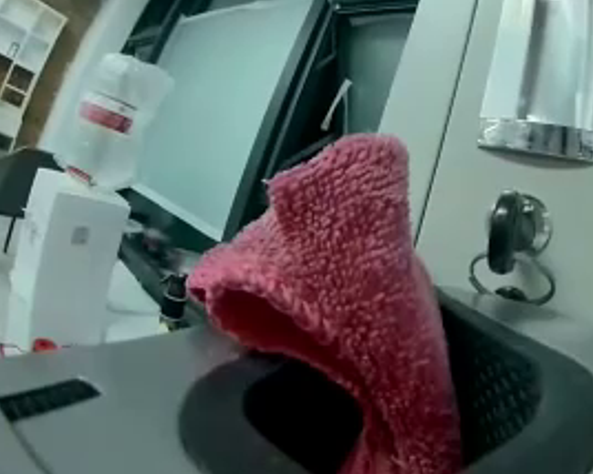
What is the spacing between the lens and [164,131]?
2114 mm

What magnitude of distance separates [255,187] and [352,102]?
20.54 inches

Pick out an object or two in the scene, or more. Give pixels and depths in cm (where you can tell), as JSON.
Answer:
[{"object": "fluffy red terry cloth", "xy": [344, 320]}, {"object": "key", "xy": [512, 240], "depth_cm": 8.3}, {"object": "water jug", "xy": [111, 129]}]

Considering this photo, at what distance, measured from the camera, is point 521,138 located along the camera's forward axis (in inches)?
3.59

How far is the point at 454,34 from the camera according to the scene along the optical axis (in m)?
0.110

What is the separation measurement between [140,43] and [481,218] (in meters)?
3.556

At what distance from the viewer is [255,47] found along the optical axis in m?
1.584

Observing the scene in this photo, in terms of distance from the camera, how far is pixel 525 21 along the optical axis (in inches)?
3.48

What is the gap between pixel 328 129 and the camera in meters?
1.311

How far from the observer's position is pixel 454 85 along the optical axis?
10.9 cm

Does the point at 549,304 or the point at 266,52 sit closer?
the point at 549,304

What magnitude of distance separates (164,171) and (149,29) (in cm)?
169.7

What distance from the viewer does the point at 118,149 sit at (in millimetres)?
1165

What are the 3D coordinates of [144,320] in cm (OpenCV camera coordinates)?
(-62.4, 35.4, 146.4)

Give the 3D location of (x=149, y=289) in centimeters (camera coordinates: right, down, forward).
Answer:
(-73.6, 27.8, 178.6)

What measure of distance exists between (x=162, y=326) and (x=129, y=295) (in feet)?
1.106

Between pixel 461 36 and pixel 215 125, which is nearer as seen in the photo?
pixel 461 36

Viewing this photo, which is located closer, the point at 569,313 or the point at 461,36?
the point at 569,313
